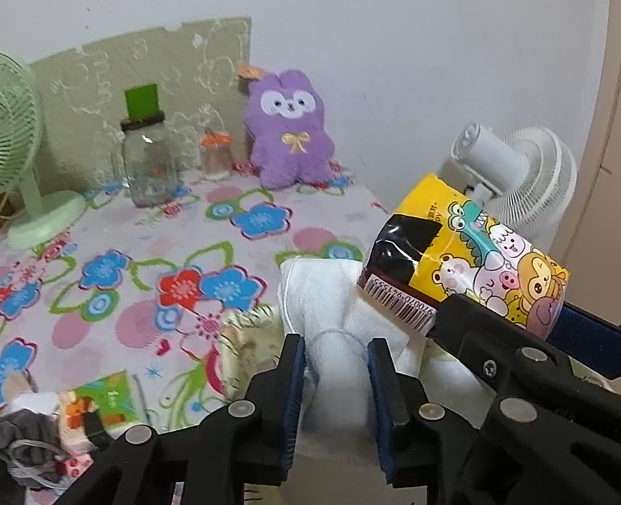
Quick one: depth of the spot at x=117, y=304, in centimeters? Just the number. 32.3
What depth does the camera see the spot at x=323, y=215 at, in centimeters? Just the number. 46.8
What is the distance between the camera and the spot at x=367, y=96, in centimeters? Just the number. 63.8
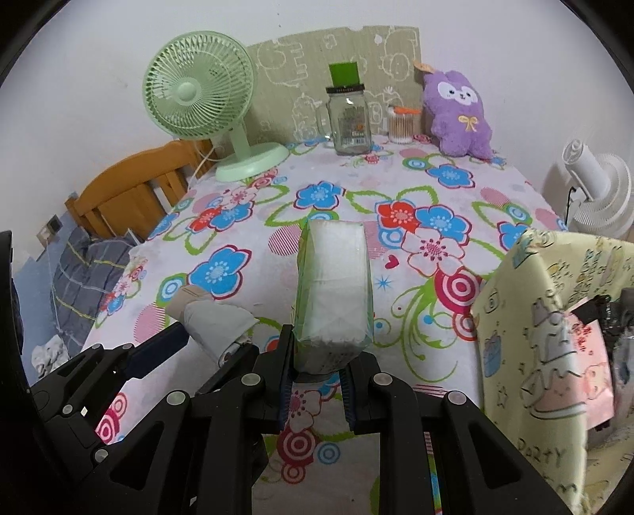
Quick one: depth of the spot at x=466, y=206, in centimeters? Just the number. 27.3
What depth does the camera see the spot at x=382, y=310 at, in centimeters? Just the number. 20.0
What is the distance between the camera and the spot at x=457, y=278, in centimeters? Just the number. 20.4
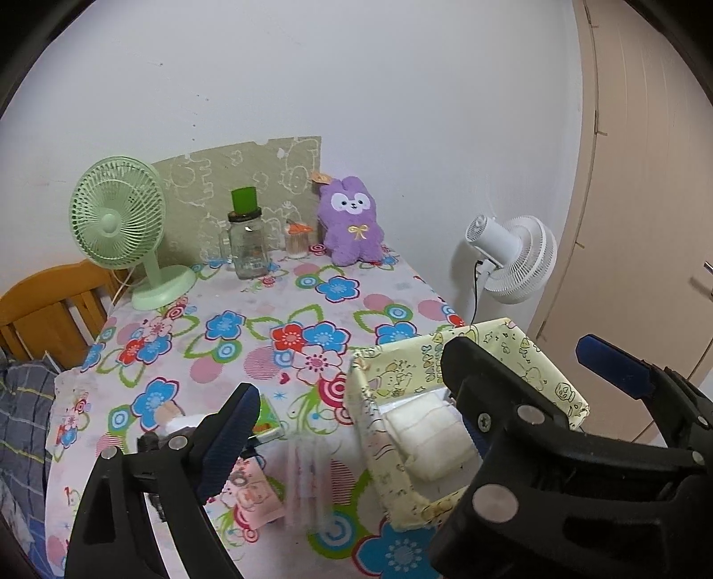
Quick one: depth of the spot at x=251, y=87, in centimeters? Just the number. 42.4
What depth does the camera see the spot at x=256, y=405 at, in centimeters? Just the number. 10.7
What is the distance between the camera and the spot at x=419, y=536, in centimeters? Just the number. 18.4
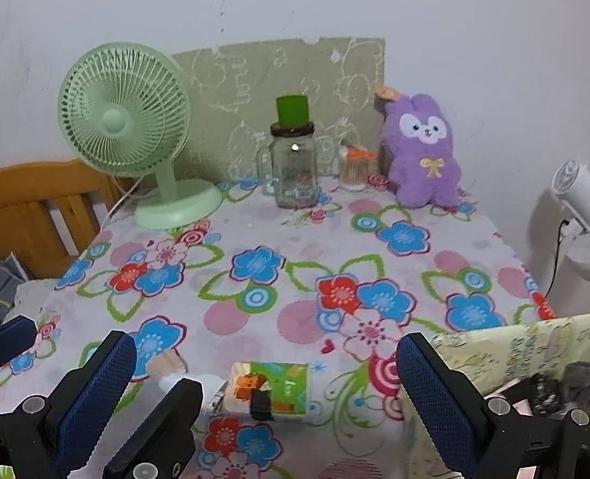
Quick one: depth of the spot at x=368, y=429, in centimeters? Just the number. 24.6
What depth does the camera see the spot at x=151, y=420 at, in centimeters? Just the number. 8.4
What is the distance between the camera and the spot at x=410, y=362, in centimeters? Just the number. 10.5
